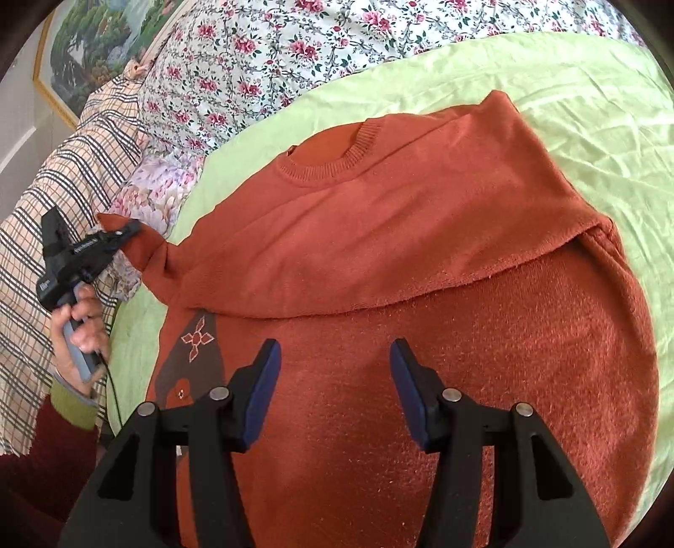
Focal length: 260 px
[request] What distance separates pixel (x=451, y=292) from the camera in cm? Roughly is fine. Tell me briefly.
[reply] Somewhere near 14 centimeters.
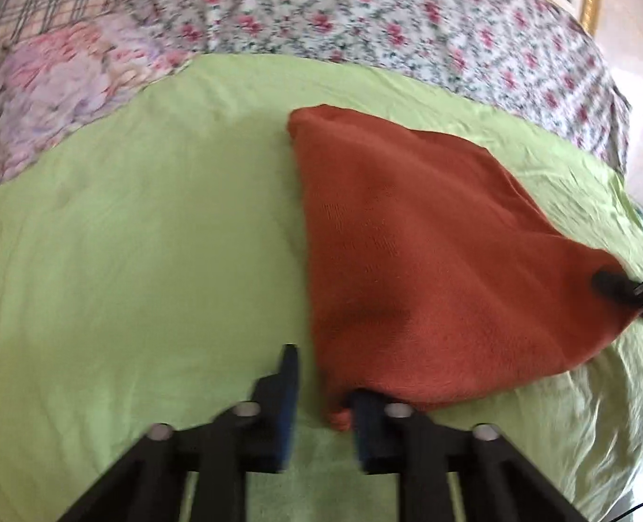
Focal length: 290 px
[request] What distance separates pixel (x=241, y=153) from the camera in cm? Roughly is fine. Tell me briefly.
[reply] Somewhere near 27 centimeters.
